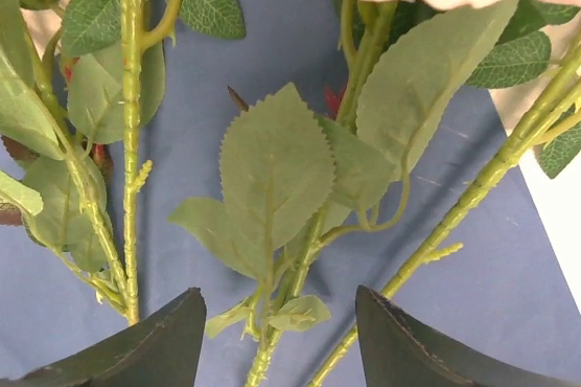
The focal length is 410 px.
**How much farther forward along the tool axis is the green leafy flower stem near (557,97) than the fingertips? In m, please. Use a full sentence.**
Moving straight along its axis, the tool tip reaches the level of the green leafy flower stem near (557,97) after 0.030 m.

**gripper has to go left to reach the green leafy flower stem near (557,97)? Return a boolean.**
false

